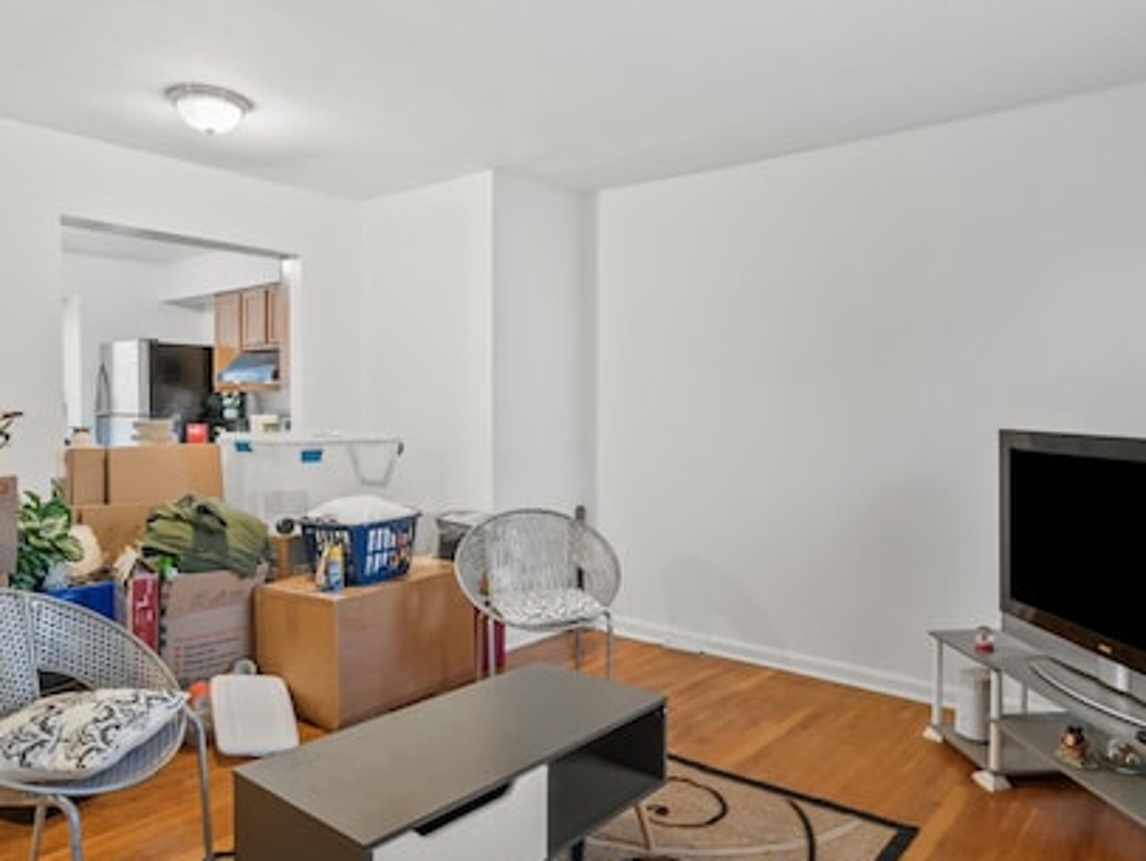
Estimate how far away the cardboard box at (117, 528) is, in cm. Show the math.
Endpoints: (73, 511), (151, 511)
True span ≈ 33.8 cm
Apparent span = 151 - 73 = 78 px
Focal length ≈ 810 px
Depth = focal length * true span / apparent span = 810 * 33.8 / 78 = 351.0 cm
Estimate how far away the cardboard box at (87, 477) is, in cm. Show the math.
Endpoints: (83, 445), (83, 507)
True span ≈ 27.4 cm
Apparent span = 507 - 445 = 62 px
Depth = focal length * true span / apparent span = 810 * 27.4 / 62 = 358.0 cm
